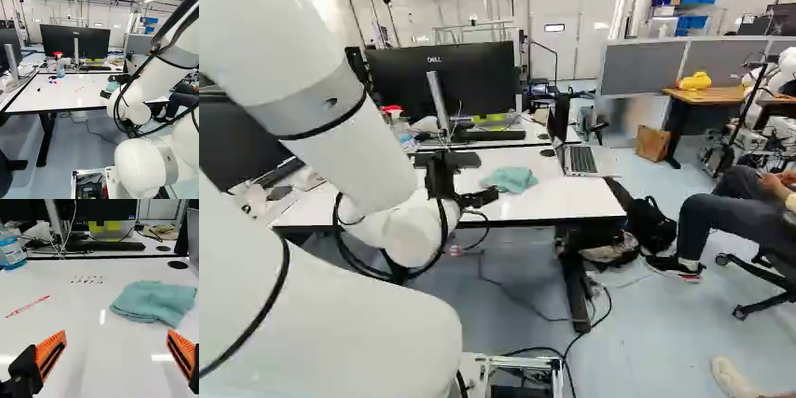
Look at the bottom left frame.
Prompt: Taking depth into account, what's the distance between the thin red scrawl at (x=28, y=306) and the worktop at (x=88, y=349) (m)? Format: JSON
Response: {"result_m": 0.228}

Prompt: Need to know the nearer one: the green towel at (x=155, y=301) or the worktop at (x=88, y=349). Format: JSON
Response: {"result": "worktop"}

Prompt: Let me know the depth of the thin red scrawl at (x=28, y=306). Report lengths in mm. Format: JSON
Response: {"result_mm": 351}

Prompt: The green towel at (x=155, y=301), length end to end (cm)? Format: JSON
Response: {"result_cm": 20.3}

